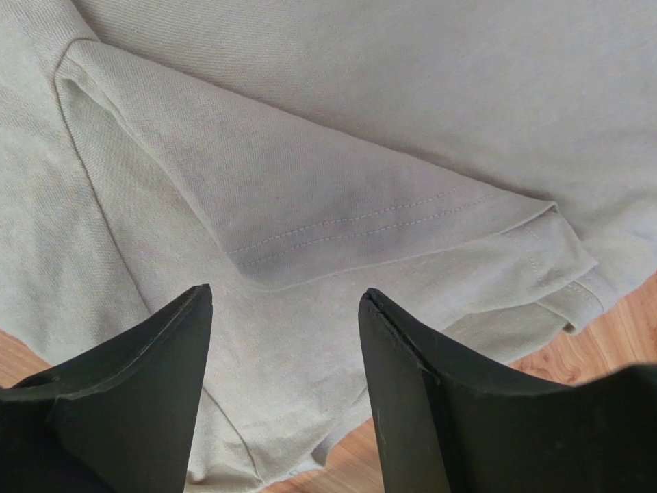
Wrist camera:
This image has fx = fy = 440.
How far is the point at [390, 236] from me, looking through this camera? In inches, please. 7.1 in
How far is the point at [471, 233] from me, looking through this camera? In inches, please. 7.4 in
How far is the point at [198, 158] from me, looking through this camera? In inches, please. 5.8 in
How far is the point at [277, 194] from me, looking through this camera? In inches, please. 6.4 in
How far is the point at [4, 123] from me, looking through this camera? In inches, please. 5.2 in
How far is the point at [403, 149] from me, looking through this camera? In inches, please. 6.8 in
